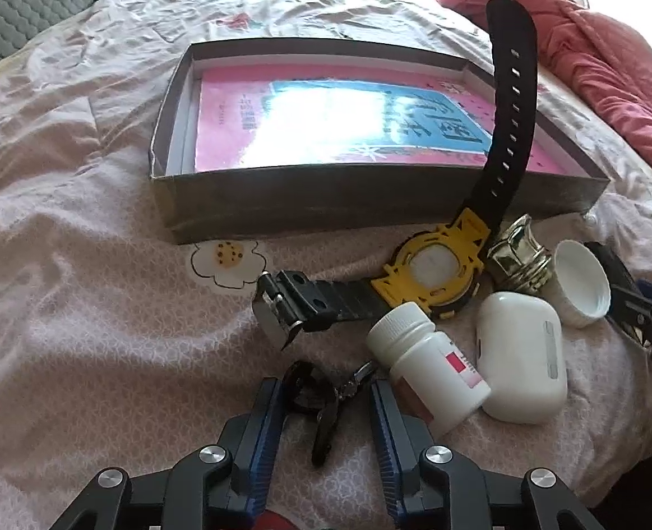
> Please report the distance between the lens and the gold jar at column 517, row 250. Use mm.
151 mm
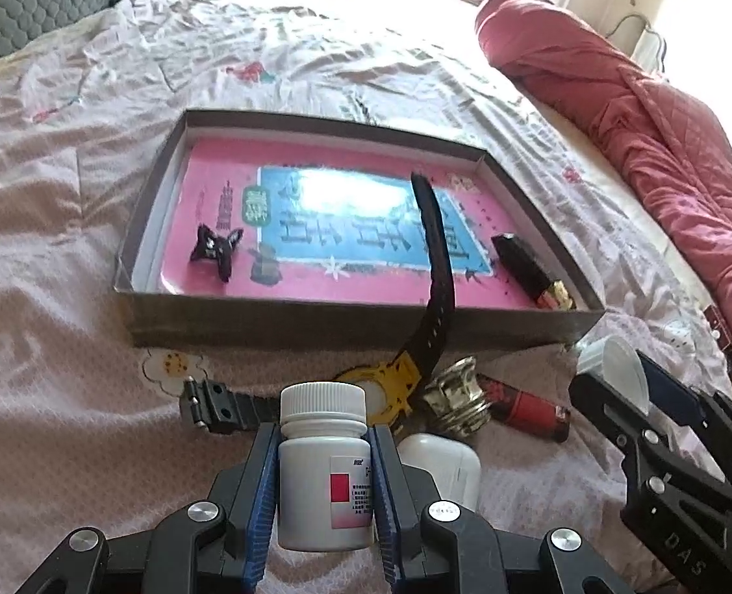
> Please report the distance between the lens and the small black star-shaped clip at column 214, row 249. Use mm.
213 mm
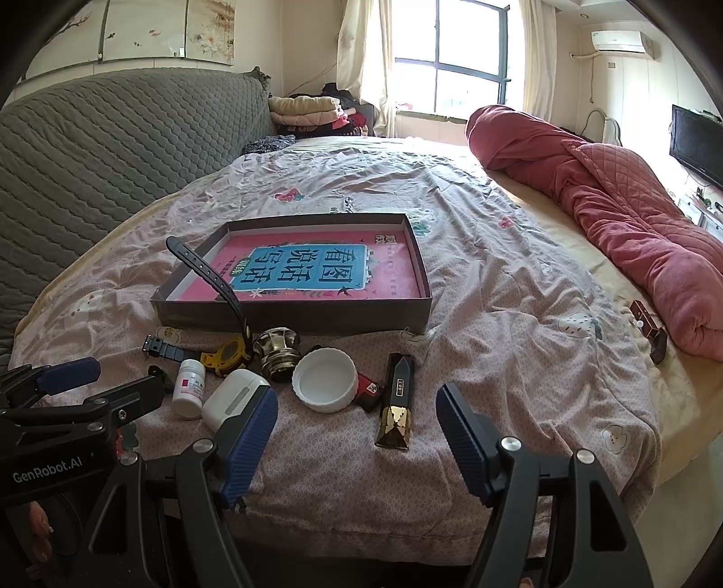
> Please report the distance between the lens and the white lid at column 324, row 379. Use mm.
210 mm
